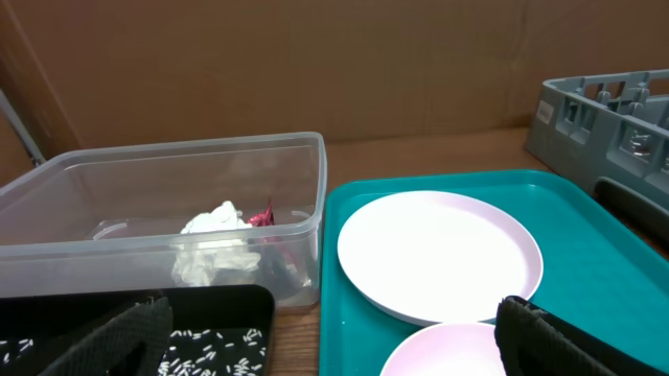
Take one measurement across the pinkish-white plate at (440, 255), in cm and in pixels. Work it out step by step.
True size: about 18.2 cm
Opposite edges: (341, 264), (539, 249)
Size in pixels = sqrt((539 - 341)^2 + (264 - 249)^2) = 199 px
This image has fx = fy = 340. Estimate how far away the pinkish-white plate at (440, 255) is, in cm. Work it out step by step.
Depth = focal length * true size / size in pixels = 340 * 18.2 / 199 = 31.1 cm
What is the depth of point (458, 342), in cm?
21.8
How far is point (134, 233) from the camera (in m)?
0.42
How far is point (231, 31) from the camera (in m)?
0.54
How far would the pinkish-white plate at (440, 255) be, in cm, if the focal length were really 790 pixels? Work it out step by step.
Depth = focal length * true size / size in pixels = 790 * 18.2 / 199 = 72.3 cm
